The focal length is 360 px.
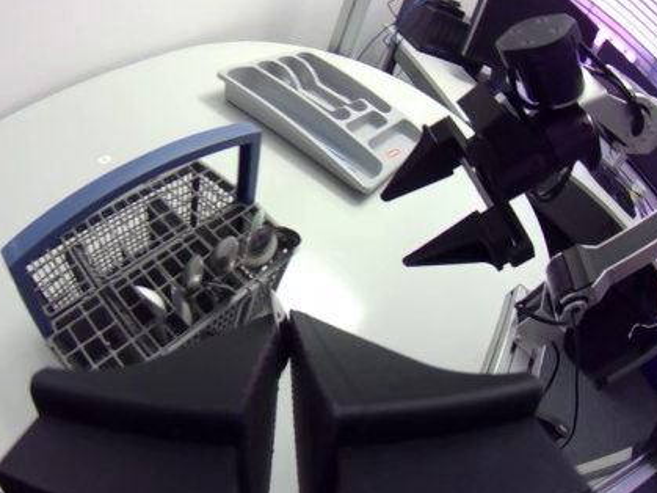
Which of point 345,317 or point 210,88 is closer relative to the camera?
point 345,317

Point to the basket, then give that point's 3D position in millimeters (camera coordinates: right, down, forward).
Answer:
(98, 278), at (-180, 28, 236)

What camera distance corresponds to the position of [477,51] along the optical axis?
107.3 cm

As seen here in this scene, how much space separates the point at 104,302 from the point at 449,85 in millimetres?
1207

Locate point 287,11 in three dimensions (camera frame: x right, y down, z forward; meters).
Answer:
(-0.113, -0.763, 0.973)

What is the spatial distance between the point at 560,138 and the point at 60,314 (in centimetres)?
41.3

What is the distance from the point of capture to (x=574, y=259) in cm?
38.9

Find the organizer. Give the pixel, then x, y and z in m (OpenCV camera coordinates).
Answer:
(325, 113), at (-0.002, -0.238, 0.608)

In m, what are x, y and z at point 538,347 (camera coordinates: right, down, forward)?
(0.313, 0.151, 0.445)

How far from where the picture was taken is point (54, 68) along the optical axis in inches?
18.64

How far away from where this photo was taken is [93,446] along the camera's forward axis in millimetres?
33

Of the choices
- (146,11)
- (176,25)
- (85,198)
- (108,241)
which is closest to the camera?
(85,198)

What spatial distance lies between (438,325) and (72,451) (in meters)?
0.483

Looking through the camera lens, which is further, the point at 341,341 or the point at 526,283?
the point at 526,283

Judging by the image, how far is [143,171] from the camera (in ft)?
0.617

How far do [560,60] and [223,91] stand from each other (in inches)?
24.35

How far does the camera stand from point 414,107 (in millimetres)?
864

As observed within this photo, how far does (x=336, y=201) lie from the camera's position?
1.804ft

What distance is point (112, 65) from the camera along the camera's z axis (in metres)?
0.598
